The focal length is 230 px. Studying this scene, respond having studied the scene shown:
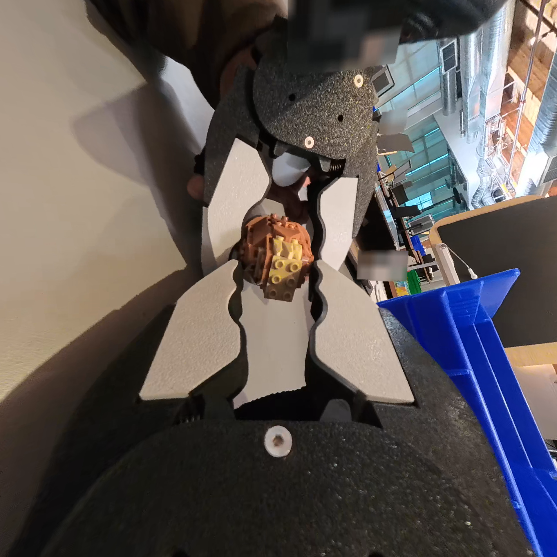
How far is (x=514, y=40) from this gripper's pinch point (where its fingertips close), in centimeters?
718.6

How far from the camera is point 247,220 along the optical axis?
0.755ft

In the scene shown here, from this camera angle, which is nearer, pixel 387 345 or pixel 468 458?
pixel 468 458

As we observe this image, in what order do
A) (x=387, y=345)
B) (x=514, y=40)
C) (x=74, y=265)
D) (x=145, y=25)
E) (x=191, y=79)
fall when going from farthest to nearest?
(x=514, y=40) > (x=191, y=79) > (x=145, y=25) > (x=74, y=265) > (x=387, y=345)

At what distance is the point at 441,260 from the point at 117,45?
62.2 cm

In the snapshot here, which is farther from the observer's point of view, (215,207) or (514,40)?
(514,40)

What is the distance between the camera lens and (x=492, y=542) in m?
0.04

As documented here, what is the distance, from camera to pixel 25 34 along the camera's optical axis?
0.389 ft

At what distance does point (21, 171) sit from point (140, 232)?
0.05 metres

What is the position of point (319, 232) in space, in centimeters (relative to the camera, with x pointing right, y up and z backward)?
(2.8, 3.2, -16.1)

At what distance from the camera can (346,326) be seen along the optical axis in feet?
0.28

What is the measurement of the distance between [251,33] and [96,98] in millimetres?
102

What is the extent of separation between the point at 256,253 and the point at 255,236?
0.034 ft

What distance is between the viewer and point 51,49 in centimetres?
12.7

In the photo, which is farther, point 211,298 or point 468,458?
point 211,298

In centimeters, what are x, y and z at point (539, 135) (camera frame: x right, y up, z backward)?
(346.8, 190.1, -310.9)

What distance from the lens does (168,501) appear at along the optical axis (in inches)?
1.63

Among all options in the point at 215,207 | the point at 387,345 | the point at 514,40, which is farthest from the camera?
the point at 514,40

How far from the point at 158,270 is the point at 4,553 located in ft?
0.36

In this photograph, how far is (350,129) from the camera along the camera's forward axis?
0.451ft

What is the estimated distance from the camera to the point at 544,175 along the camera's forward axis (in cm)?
331.0

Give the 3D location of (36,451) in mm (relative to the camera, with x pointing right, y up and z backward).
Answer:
(-84, -60, -81)

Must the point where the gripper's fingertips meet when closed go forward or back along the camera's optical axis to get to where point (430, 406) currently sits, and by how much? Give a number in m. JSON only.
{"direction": "back", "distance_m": 0.083}

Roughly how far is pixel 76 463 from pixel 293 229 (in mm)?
121

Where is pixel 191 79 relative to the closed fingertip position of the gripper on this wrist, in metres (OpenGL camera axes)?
(-0.083, 0.182, -0.079)

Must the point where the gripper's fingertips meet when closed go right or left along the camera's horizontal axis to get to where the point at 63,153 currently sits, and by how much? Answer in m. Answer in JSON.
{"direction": "left", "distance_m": 0.107}

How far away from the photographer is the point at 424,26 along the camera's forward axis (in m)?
0.07
